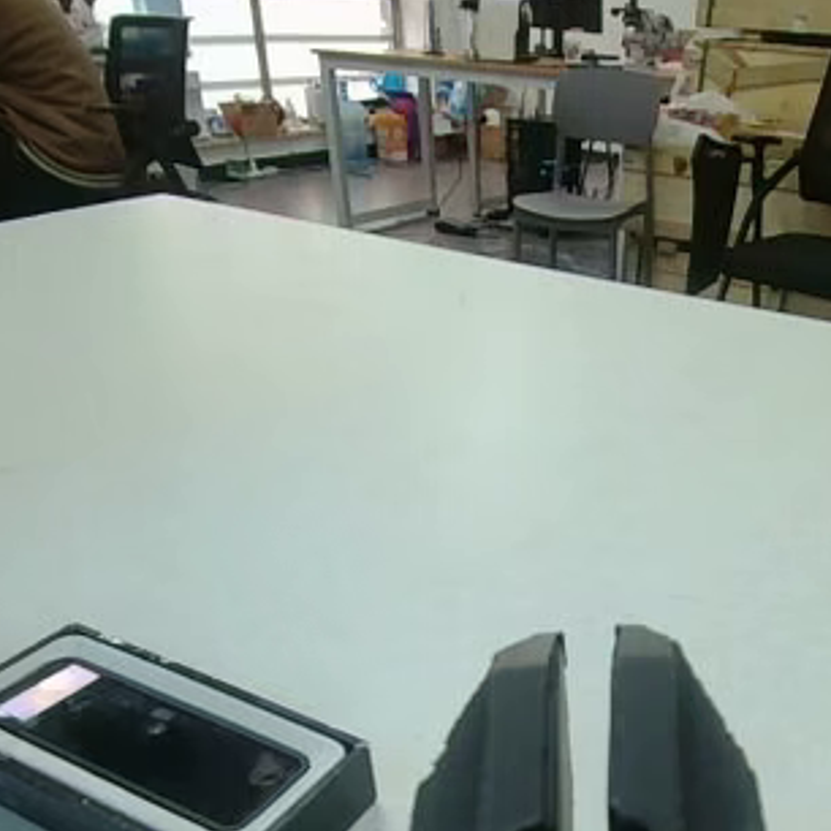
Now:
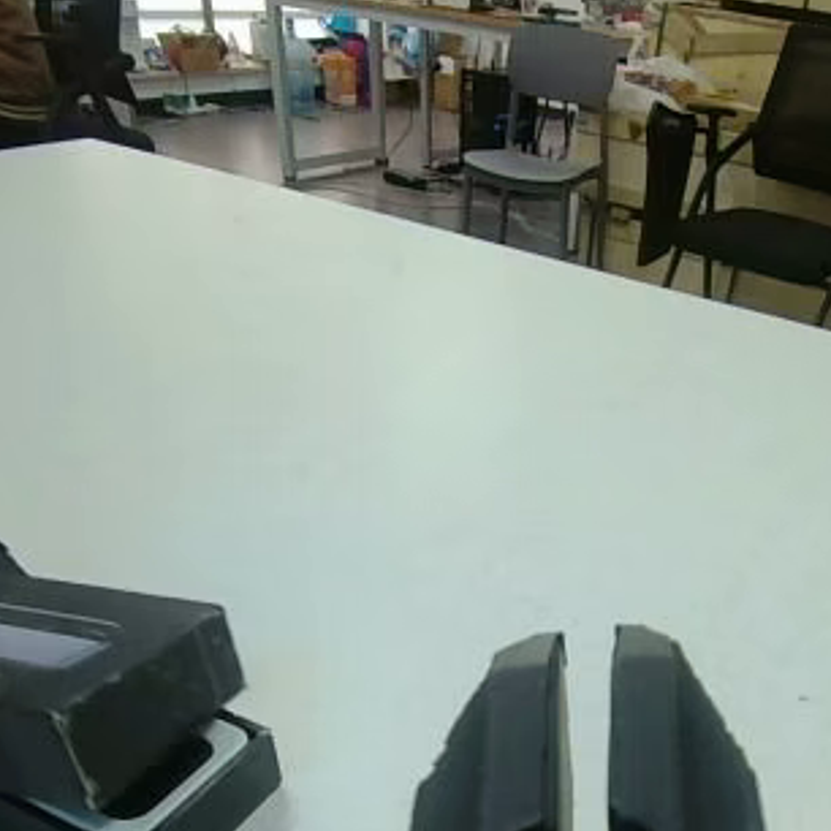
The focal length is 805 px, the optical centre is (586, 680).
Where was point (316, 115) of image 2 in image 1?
[369, 172]
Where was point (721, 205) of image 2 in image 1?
[767, 231]
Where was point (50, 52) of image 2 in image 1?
[120, 123]
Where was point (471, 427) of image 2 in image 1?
[543, 443]
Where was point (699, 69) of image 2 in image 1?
[742, 101]
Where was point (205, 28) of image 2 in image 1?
[263, 96]
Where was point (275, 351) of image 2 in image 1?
[347, 380]
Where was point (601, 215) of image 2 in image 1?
[648, 250]
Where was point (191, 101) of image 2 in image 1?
[252, 166]
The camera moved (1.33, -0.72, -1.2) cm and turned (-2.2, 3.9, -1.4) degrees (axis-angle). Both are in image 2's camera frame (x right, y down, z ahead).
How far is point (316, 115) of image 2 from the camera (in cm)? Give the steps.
Same point in image 1: (369, 172)
Lens distortion: small
Corrected for the turn = (369, 172) rotated by (2.2, -3.9, 1.4) degrees = (316, 110)
Shift in y = 110 − 115 = -5 px, too small to triangulate
Depth ≈ 379.3 cm
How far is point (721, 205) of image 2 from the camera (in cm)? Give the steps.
Same point in image 1: (767, 231)
Lens distortion: small
Corrected for the turn = (767, 231) rotated by (2.2, -3.9, 1.4) degrees = (725, 200)
Shift in y = 200 − 205 = -5 px, too small to triangulate
Depth ≈ 247.6 cm
